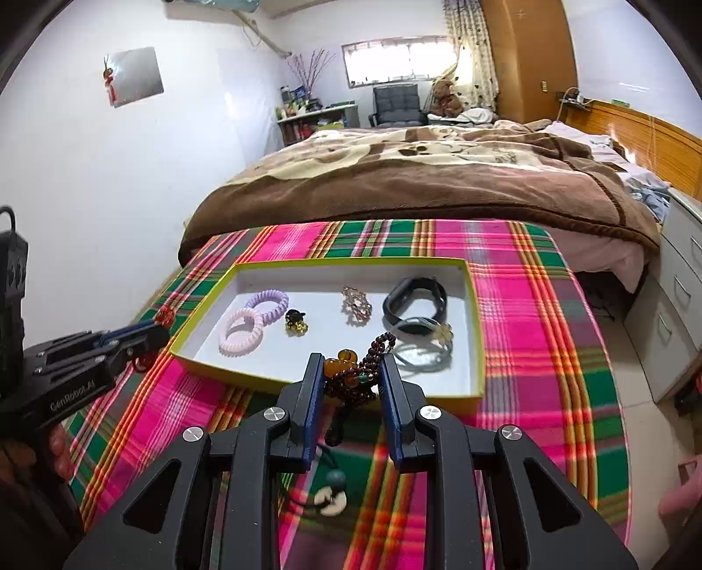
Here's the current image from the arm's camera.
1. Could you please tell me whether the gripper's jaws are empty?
No, they are holding a beaded item.
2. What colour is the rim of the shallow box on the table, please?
Yellow-green
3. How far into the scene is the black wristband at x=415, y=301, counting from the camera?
Close to 26.4cm.
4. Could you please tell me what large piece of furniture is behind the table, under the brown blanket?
A bed
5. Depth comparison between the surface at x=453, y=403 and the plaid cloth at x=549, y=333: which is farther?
It's the plaid cloth at x=549, y=333.
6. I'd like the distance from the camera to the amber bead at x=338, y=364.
Estimated at 11.6cm.
